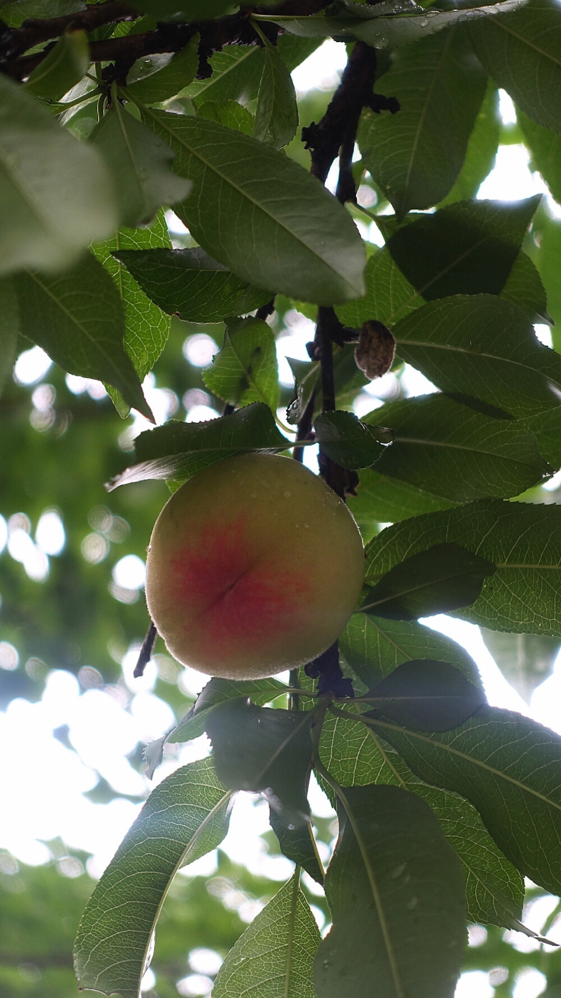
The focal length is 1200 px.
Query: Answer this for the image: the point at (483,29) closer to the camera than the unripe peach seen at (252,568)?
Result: No.
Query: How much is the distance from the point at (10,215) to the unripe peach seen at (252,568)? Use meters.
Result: 0.133 meters.
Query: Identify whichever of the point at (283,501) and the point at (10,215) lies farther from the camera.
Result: The point at (283,501).
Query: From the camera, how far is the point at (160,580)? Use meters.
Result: 0.338 meters.
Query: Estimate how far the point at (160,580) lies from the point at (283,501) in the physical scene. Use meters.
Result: 0.042 meters.
